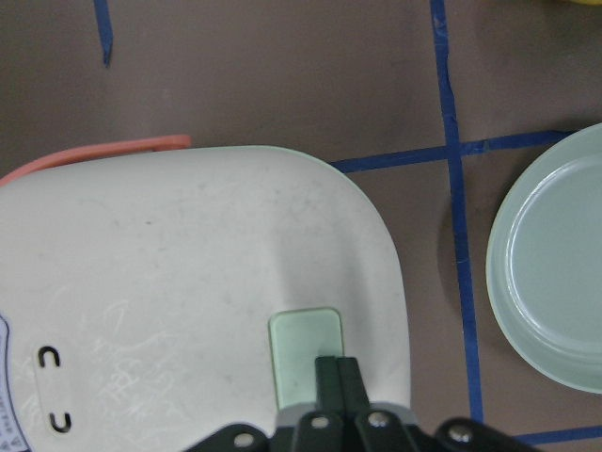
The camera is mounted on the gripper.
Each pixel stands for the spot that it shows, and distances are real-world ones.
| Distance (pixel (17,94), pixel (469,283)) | 0.375 m |
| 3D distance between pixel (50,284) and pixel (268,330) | 0.079 m |
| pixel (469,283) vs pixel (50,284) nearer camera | Pixel (50,284) |
